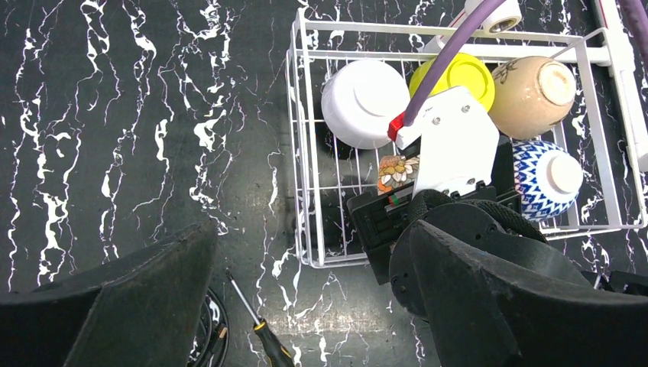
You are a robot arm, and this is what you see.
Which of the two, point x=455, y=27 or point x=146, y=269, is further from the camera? point x=455, y=27
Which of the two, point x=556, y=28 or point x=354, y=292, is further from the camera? point x=556, y=28
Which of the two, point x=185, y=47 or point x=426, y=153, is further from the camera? point x=185, y=47
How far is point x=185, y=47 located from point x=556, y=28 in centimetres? 62 cm
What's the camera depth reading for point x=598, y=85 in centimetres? 58 cm
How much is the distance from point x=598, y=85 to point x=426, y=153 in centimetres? 59 cm
